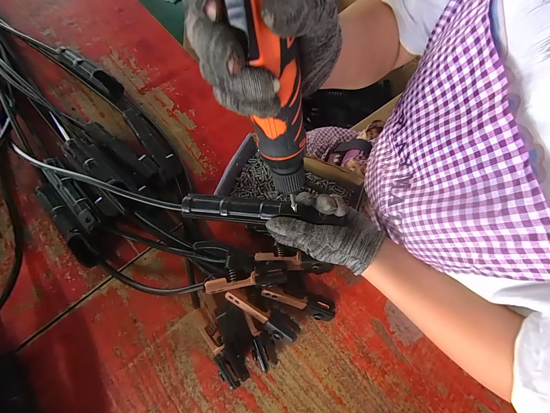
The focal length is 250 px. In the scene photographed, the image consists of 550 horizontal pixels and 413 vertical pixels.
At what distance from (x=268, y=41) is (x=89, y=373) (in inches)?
17.71

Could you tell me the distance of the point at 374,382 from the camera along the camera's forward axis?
0.334 m

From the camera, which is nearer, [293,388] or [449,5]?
[449,5]

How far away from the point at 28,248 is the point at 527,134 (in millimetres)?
603

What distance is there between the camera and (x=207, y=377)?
337mm

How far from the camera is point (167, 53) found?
0.509m

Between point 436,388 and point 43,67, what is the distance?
2.855 feet

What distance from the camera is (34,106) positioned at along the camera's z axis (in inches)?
17.64

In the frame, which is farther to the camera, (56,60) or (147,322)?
(56,60)

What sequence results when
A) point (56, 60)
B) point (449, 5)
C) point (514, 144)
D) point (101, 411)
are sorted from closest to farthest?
point (514, 144)
point (449, 5)
point (101, 411)
point (56, 60)

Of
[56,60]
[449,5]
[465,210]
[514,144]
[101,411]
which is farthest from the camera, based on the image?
[56,60]

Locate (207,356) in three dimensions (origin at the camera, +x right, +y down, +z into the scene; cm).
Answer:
(-9.4, 20.8, 34.4)

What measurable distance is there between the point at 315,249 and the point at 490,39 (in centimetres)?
22.2

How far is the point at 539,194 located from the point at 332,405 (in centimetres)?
33.2

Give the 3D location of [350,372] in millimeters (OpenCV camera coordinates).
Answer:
(103, 226, 338)

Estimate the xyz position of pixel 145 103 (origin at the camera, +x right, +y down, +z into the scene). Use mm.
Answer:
(-245, -194, 470)

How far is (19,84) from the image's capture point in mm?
443

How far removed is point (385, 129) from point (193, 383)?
416mm

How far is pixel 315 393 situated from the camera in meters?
0.331

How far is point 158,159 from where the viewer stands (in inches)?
15.89

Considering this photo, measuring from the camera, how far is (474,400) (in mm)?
326

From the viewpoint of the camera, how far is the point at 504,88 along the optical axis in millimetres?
172
